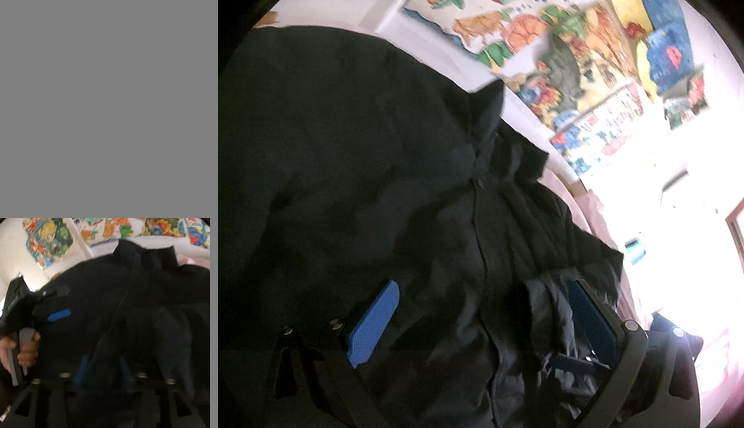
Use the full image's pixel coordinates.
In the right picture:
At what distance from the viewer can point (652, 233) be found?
1484 mm

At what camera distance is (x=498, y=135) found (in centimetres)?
31.8

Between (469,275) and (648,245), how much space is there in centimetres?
230.8

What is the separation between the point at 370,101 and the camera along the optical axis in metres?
0.14

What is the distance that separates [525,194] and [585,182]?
0.48m

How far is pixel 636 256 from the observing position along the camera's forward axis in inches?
68.39

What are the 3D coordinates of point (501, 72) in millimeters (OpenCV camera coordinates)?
(42, -314, 351)

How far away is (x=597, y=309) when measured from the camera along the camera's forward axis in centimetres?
7.4

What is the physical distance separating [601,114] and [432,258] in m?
0.58

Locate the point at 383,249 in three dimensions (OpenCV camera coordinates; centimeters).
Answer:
(-8.3, 2.6, 15.4)

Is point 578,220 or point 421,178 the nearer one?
point 421,178

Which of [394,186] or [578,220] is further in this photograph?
[578,220]

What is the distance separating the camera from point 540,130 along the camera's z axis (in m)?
0.50

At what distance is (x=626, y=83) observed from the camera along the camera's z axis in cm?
34.9

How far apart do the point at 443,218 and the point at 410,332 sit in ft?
0.41

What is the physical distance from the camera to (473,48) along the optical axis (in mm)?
289

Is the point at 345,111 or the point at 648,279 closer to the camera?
the point at 345,111
